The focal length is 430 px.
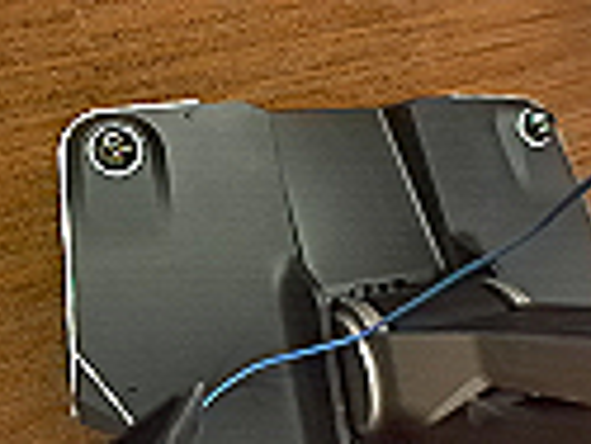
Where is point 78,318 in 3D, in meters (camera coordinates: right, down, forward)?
(-0.200, 0.089, 0.378)

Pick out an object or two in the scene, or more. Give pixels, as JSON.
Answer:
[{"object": "thin blue cable", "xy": [479, 266]}]

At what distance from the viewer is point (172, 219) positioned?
0.427m

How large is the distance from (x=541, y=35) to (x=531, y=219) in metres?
0.742

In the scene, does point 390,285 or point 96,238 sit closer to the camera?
point 96,238

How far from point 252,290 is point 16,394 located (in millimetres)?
443

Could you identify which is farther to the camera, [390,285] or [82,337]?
[390,285]

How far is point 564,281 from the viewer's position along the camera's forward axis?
0.581 m

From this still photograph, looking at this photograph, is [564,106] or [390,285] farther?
[564,106]

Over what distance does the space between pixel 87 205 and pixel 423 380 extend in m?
0.336

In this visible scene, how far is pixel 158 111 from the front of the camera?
44.5 cm

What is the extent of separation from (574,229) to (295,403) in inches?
17.78

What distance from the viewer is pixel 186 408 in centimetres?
10.4

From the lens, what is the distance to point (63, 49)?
69.9 centimetres

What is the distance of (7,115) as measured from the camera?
0.654m

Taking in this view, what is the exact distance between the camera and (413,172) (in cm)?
56.5

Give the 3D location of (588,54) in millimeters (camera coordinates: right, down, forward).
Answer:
(730, -421, 1140)

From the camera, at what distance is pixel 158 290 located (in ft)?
1.327
